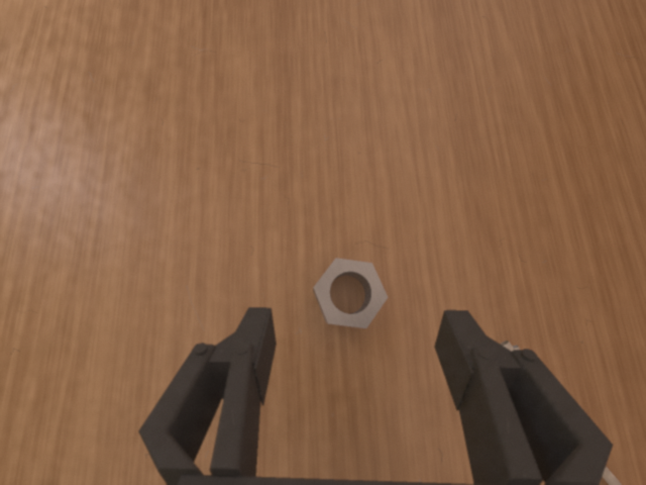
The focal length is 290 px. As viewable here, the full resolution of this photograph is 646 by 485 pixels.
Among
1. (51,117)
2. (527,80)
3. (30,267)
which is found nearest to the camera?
(30,267)

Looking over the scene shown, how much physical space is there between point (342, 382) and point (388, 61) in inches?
9.63

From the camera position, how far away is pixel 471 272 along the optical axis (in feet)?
0.662

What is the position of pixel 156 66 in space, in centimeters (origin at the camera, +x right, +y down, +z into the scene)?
(-12.8, -13.5, 22.6)

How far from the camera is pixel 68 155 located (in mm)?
205

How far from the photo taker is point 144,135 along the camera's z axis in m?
0.212

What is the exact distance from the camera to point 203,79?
0.226 meters

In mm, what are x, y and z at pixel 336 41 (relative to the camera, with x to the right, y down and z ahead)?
(11, -165, 242)

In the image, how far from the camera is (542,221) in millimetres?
214

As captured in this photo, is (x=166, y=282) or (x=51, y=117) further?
(x=51, y=117)

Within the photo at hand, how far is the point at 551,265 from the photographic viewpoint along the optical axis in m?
0.206

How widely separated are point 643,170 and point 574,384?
177 mm

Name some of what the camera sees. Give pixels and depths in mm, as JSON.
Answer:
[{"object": "nut", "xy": [367, 284], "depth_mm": 180}]

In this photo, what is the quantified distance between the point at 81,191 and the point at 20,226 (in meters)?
0.042

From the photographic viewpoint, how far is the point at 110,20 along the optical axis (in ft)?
0.767

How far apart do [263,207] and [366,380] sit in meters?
0.130

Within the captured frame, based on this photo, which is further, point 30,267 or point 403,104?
point 403,104

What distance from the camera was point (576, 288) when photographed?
204 mm
